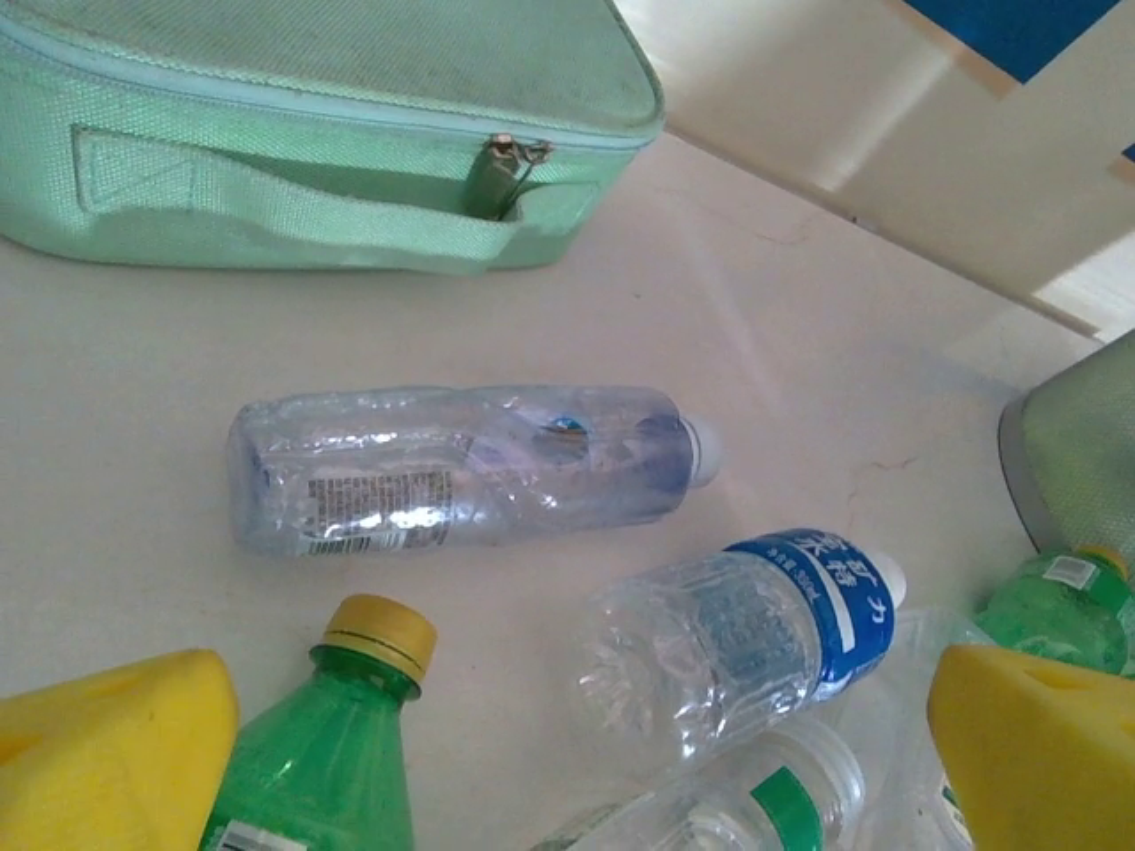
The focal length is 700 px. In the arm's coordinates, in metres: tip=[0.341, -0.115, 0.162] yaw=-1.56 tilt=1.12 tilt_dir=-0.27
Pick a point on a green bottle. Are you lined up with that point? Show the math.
Green bottle: at (313, 780)
Where the gripper would land if lowered vertically: (377, 776)
Gap right in the picture ≈ -0.015 m
Gap up in the picture ≈ -0.002 m
Picture right, in the arm's axes = (cos(yaw), sin(yaw)) = (cos(-1.56), sin(-1.56)) = (0.011, -1.000)
Picture up, in the arm's axes = (-sin(yaw), cos(yaw)) = (1.000, 0.011)
Move = gap right × picture right + gap up × picture up = -0.015 × (0.011, -1.000) + (-0.002) × (1.000, 0.011) = (-0.002, 0.015) m
Target = tip + move = (0.341, -0.115) + (-0.002, 0.015) = (0.339, -0.100) m
Distance to move = √((-0.002)² + 0.015²) = 0.015 m
Lined up (within 0.02 m)? 0.015 < 0.02, so yes
